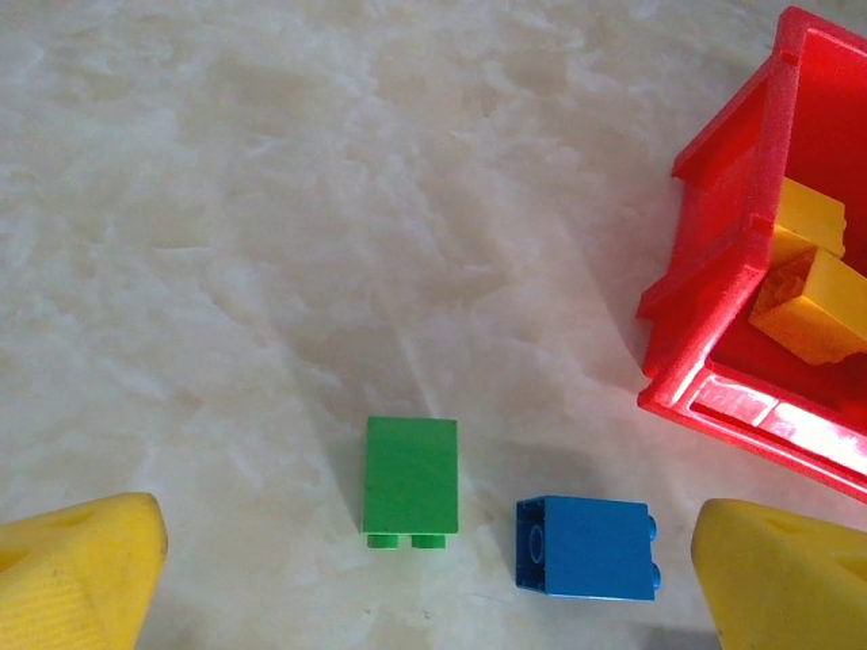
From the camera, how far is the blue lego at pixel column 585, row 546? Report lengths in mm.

179 millimetres

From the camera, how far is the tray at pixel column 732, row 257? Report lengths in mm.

184 millimetres

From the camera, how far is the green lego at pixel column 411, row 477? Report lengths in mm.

178 millimetres

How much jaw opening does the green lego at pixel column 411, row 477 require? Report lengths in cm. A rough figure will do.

3 centimetres

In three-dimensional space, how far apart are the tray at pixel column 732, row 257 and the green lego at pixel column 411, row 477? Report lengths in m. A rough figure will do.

0.13 metres

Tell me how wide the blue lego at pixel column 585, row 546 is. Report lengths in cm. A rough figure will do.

3 centimetres

